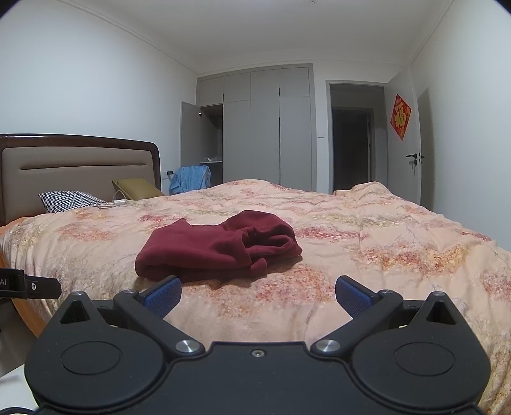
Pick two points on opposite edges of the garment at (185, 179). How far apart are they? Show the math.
Physical size ≈ 51.7 cm
Edges: (170, 182), (210, 175)
Apparent size = √((210 - 170)² + (182 - 175)²) = 41 px
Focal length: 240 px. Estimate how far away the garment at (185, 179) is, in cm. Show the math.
Depth = focal length × physical size / apparent size = 240 × 51.7 / 41 = 302.6 cm
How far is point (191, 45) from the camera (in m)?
2.503
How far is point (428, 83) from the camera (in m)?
1.915
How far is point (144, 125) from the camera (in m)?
2.310
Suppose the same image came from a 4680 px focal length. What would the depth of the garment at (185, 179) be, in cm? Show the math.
Depth = focal length × physical size / apparent size = 4680 × 51.7 / 41 = 5901.4 cm
